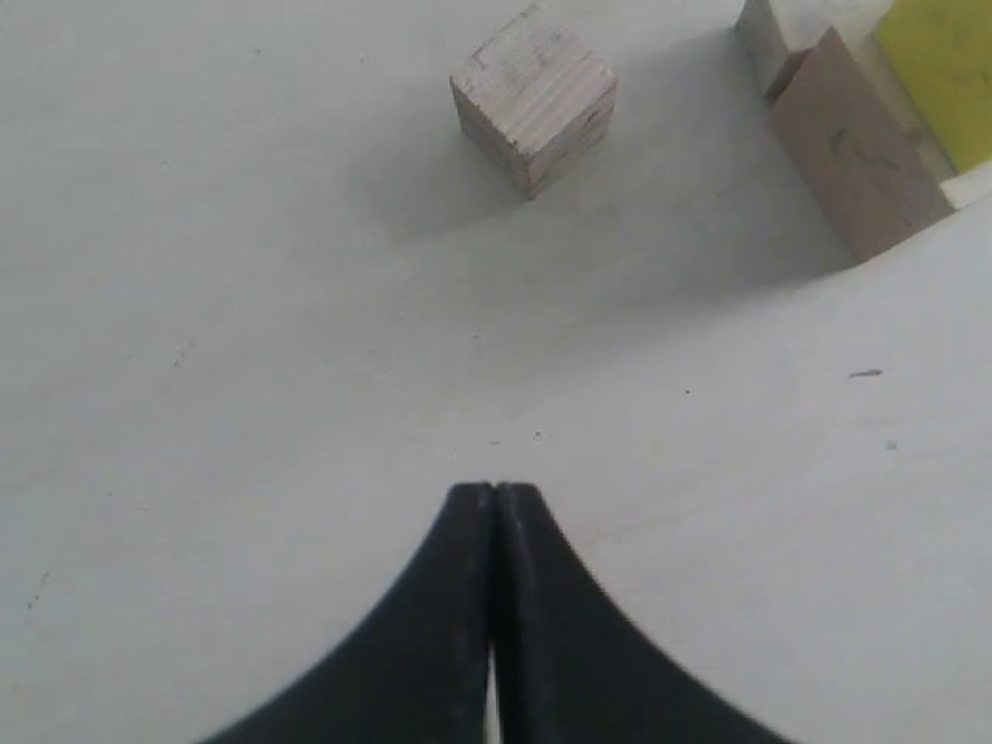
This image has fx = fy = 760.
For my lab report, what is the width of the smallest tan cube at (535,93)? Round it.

Something like 6 cm.

